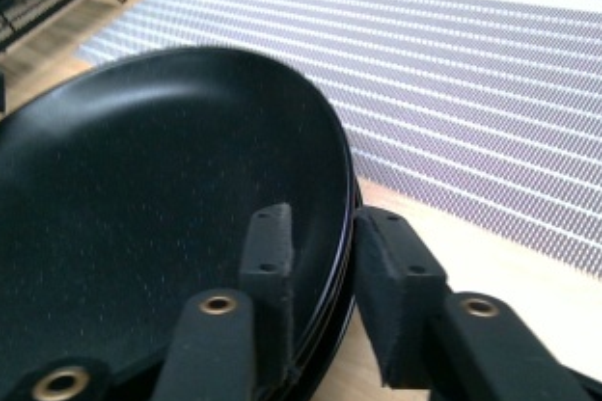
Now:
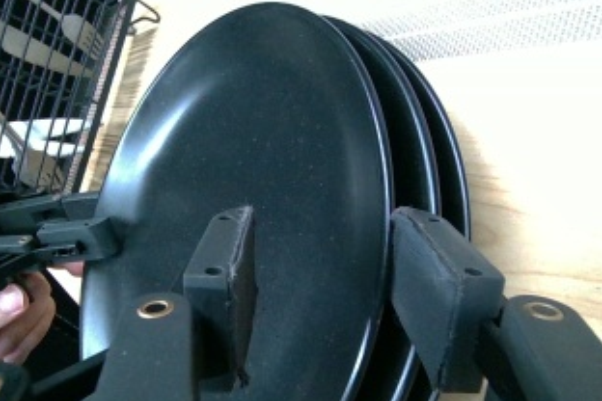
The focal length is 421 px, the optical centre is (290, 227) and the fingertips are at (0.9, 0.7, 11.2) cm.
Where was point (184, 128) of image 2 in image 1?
[136, 112]
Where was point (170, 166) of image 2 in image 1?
[100, 139]
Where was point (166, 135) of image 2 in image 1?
[112, 109]
